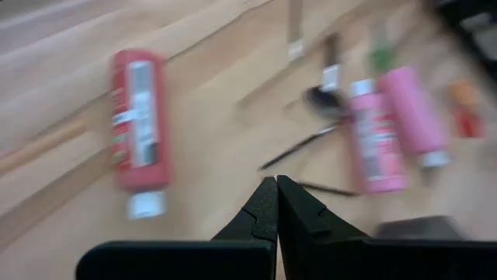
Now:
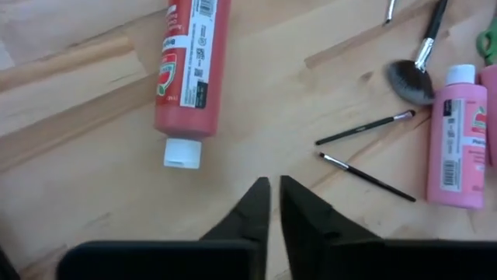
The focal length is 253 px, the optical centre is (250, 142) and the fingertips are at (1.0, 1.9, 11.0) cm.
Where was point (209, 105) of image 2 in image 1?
[161, 159]
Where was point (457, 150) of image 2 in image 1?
[371, 147]
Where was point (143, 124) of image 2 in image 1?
[106, 190]
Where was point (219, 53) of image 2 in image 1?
[162, 116]
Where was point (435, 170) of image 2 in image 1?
[363, 167]
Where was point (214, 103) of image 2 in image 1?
[165, 157]
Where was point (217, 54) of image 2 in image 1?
[160, 117]
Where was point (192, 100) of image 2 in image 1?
[146, 160]
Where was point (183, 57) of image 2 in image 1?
[131, 128]
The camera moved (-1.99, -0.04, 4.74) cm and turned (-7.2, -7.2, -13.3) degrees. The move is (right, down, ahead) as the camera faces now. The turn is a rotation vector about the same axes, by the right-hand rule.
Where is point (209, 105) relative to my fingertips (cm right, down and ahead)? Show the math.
Match in image 1: (161, 159)
Lens distortion: small, but the shift is too small to rely on once the turn is undone
Depth by eye ≈ 19.1 cm
Right of the camera = (x - centre x) × depth / focal length = (209 - 250) × 19.1 / 253 = -3.1 cm
Down from the camera = (y - centre y) × depth / focal length = (105 - 142) × 19.1 / 253 = -2.8 cm
From the fingertips = (right, down, depth) - fingertips = (-3.1, -2.8, 19.1) - (1.0, 1.9, 11.0) = (-4.1, -4.7, 8.1) cm
Would closing now pinch that exact spot? no
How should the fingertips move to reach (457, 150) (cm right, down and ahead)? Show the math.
Match in image 1: (371, 147)
Lens distortion: small
Without the rotation = (371, 147) rotated by (7.2, 7.2, 13.3) degrees = (411, 148)
Parallax in x = 411 - 457 = -46 px
Pixels from centre = 411 - 250 = 161 px
Depth = (focal length × move right - pixels from centre × move ahead) / parallax = (253 × (-1.99) - 161 × 4.74) / (-46) = (-503.47 - 763.14) / (-46) = -1266.61 / (-46) = 27.5 cm
Right of the camera ≈ 22.8 cm
Down from the camera ≈ 0.9 cm
From the fingertips = (right, down, depth) - fingertips = (22.8, 0.9, 27.5) - (1.0, 1.9, 11.0) = (21.8, -1.0, 16.5) cm
Would closing now pinch that exact spot? no
